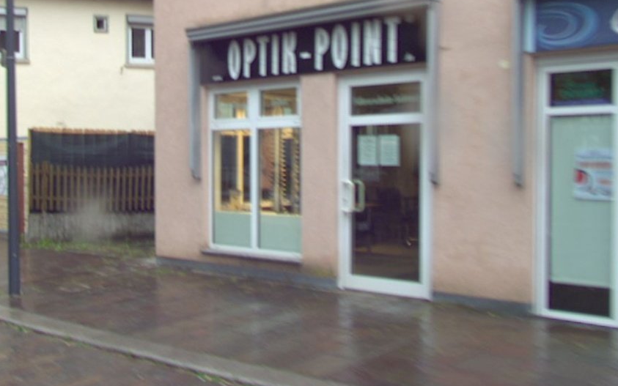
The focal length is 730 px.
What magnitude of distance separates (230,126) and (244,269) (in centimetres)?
211

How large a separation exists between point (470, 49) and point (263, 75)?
249cm

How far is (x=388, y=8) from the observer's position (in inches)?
300

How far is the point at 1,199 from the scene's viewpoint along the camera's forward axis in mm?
13437

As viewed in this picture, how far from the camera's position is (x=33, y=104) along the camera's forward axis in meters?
17.1

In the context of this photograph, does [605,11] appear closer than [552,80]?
Yes

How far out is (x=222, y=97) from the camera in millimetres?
9157

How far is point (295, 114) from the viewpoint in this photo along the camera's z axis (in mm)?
8468

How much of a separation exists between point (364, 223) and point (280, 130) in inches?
73.8

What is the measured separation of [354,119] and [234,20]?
5.97 ft

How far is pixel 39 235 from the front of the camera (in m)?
12.2

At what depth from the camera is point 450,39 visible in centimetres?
733

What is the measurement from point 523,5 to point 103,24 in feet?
49.2

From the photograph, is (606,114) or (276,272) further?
(276,272)

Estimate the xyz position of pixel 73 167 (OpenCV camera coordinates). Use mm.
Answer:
(-4197, -440, 12595)

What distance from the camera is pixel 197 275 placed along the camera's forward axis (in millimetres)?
9152

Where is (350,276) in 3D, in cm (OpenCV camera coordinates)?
(41, 87, 814)

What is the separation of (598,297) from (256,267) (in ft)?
11.6

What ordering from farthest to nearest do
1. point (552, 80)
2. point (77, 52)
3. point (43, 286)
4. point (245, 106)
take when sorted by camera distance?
point (77, 52) > point (43, 286) > point (245, 106) > point (552, 80)

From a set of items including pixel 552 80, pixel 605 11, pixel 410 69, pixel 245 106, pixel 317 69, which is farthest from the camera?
pixel 245 106

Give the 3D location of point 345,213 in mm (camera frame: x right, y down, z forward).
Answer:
(365, 213, 8157)

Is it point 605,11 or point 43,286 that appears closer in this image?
point 605,11

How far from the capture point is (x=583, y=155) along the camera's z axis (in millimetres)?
6950
